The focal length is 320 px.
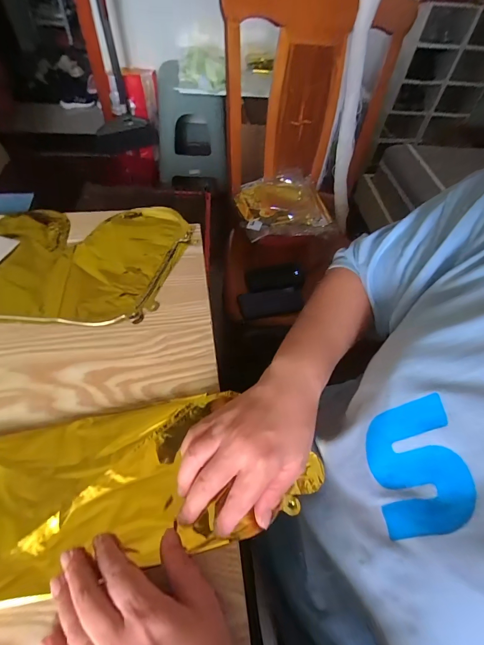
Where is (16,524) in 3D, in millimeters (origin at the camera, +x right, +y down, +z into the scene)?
(-189, 169, 270)

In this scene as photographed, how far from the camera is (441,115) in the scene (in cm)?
213.2

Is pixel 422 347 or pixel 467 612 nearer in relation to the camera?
pixel 467 612

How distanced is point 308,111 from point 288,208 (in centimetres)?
28.8

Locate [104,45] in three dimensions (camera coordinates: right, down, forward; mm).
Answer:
(-663, -1330, 1551)

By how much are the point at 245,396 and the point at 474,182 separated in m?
0.251

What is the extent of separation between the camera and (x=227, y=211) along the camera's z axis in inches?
62.07

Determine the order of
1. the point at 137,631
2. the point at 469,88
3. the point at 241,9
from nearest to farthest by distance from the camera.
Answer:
the point at 137,631, the point at 241,9, the point at 469,88

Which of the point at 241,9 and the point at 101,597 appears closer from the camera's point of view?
the point at 101,597

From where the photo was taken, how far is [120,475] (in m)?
0.295

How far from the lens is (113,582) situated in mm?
225

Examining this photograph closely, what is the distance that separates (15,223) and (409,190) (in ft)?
6.938

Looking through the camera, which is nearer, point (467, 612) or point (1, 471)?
point (467, 612)

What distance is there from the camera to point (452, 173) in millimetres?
1968

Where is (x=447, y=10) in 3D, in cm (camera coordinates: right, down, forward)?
(113.3, -171.9, 177.7)

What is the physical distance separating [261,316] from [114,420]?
21.74 inches

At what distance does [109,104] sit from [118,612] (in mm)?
2335

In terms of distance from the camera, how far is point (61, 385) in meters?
0.346

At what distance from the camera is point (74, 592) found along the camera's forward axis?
0.227 metres

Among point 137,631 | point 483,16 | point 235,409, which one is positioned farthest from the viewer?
point 483,16

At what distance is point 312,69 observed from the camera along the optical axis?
0.875m

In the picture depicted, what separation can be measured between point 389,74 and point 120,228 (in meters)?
0.964

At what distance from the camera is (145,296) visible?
1.386ft
